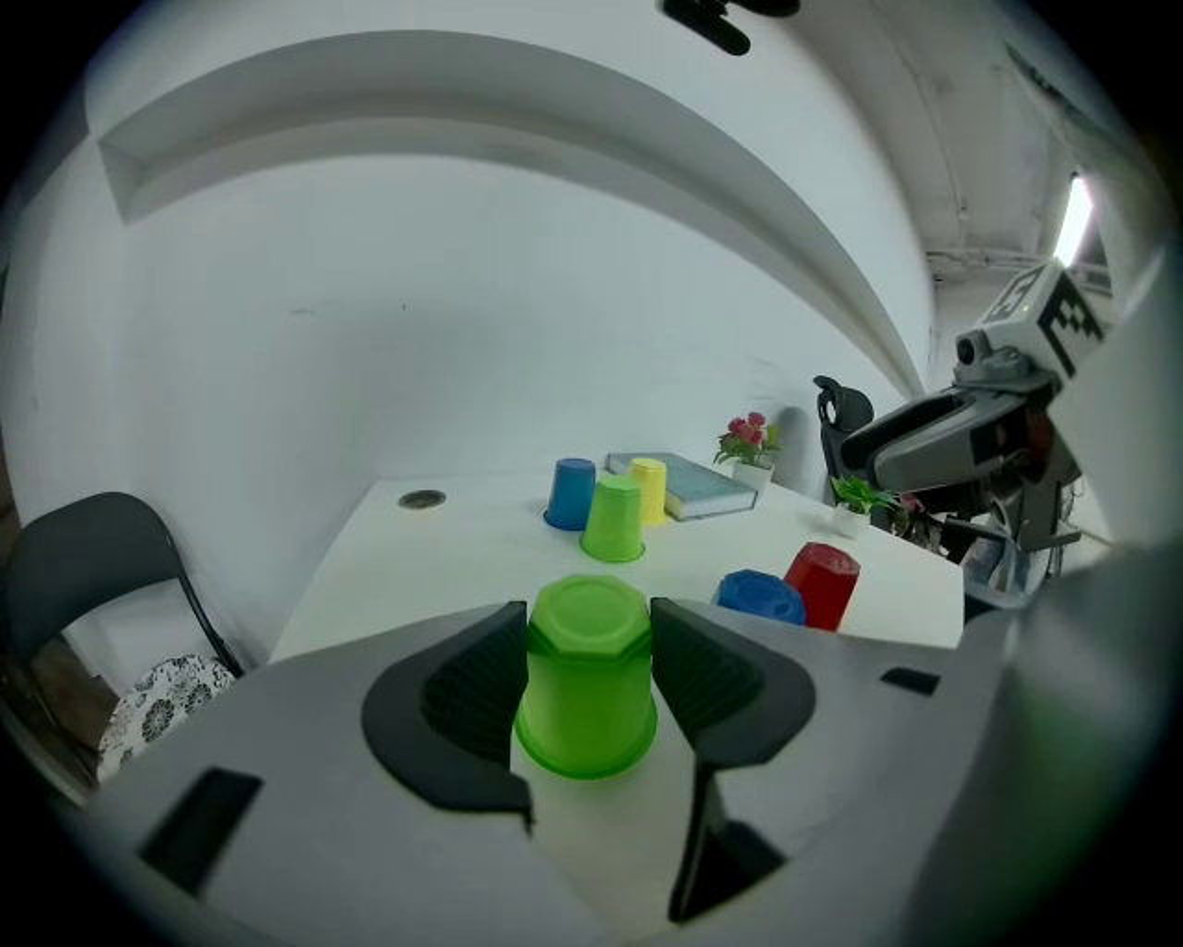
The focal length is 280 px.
Jaw opening for the green cup at (614, 520)?
A) 9.9 centimetres
B) 5.2 centimetres
B) 5.2 centimetres
Work out how long the green cup at (614, 520) is.
A) 1.9 centimetres
B) 18.5 centimetres
C) 8.7 centimetres
D) 4.1 centimetres
C) 8.7 centimetres
Estimate the real-world distance between the blue cup at (573, 489) and the yellow cup at (647, 472).
A) 10.0 centimetres
B) 24.6 centimetres
C) 38.6 centimetres
D) 15.7 centimetres
A) 10.0 centimetres
In this picture, how far from the camera is the blue cup at (573, 489)?
A) 17.6 centimetres
B) 32.5 centimetres
B) 32.5 centimetres
